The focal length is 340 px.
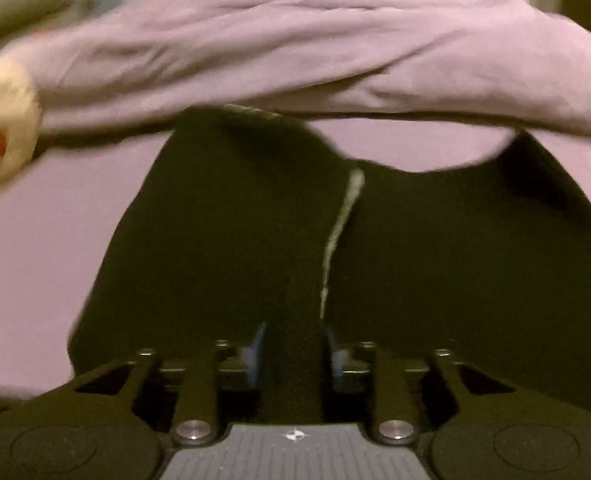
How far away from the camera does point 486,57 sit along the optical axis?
1.186 feet

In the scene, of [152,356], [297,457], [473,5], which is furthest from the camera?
[473,5]

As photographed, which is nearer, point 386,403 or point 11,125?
point 386,403

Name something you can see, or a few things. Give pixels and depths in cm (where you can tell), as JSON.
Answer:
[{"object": "lilac bed sheet", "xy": [14, 260], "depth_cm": 29.4}, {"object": "black garment", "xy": [474, 281]}]

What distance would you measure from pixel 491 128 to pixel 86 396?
47.1 cm

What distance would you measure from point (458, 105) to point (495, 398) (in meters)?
0.422

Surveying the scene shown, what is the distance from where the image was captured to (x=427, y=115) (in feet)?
1.351

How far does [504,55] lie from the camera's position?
354 mm

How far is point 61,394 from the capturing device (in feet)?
0.190

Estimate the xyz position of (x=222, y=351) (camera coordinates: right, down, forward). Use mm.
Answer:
(-21, 33, 96)

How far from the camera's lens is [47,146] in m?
0.505

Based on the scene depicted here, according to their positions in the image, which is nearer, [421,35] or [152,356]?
[152,356]

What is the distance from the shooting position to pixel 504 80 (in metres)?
0.353

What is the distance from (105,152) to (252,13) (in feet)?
1.012

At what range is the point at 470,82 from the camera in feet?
1.202

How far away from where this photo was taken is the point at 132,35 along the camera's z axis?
1.336 ft

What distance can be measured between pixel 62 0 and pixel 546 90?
6.017 ft

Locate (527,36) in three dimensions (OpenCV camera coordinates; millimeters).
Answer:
(342, -305, 355)
